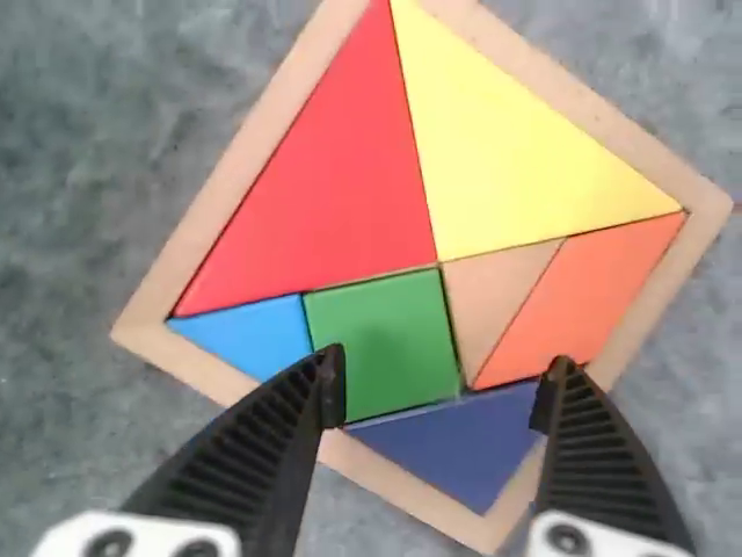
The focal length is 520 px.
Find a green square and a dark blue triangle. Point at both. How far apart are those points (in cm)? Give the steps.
Green square: pixel (383, 335), depth ≈ 14.0 cm
Dark blue triangle: pixel (465, 447), depth ≈ 14.5 cm
Offset in the image plane ≈ 3.9 cm
Depth offset = 14.5 − 14.0 = 0.5 cm
Total distance = √(offset in the image plane² + depth offset²) = √(3.9² + 0.5²) = 3.9 cm
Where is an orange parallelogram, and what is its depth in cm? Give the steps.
Location: (591, 291)
Opposite edges: (542, 276), (615, 325)
Apparent size = √((615 − 542)² + (325 − 276)²) = 88 px
Real size ≈ 2.5 cm
Depth = focal length × real size / apparent size = 520 × 2.5 / 88 = 14.8 cm
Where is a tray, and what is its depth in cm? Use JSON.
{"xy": [248, 164], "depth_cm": 13.5}
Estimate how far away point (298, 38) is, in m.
0.134
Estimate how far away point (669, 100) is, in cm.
14.9
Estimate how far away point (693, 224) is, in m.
0.144
